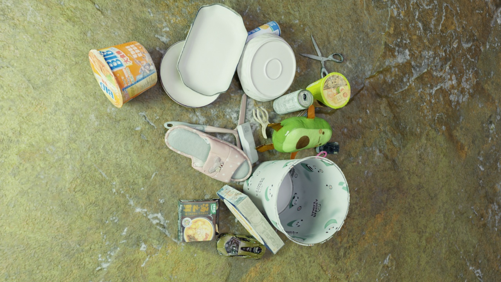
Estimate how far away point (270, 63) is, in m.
1.067
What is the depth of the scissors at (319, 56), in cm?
122.3
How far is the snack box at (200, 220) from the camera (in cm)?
102.8
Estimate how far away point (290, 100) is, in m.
1.064
